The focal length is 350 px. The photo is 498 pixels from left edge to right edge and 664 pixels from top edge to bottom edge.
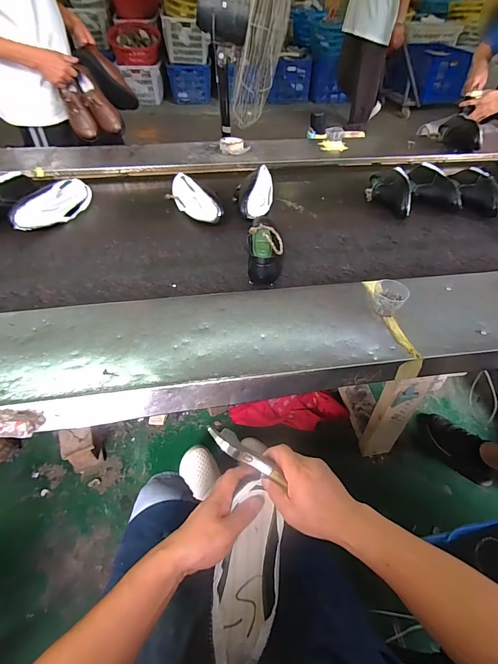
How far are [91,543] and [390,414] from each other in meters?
0.955

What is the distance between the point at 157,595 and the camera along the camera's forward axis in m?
0.383

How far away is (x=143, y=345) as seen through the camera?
2.095ft

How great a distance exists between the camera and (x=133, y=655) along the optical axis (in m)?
0.362

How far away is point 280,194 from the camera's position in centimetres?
113.1

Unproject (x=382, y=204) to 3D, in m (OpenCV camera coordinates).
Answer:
(0.408, -0.390, 1.073)

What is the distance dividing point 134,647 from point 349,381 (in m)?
0.456

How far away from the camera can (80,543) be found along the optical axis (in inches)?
41.52

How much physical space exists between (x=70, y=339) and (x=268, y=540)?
1.541 feet

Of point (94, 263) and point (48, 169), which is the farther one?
point (48, 169)

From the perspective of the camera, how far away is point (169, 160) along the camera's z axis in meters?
1.249

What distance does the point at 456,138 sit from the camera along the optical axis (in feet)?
4.331

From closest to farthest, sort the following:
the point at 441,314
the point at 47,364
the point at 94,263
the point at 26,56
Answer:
the point at 47,364 < the point at 441,314 < the point at 94,263 < the point at 26,56

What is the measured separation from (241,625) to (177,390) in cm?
32.4

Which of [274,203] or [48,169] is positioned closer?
[274,203]

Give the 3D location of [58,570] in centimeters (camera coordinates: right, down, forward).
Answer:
(-53.6, 67.3, 100.9)

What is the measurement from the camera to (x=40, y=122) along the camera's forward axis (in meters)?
1.434

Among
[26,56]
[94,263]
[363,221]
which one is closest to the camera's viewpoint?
[94,263]

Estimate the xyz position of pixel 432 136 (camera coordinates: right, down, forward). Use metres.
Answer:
(0.757, -0.806, 1.448)

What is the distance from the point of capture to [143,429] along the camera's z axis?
130.1 centimetres

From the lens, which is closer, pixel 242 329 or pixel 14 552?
pixel 242 329

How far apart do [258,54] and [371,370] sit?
48.07 inches

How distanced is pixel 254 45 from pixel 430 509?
164.8 centimetres
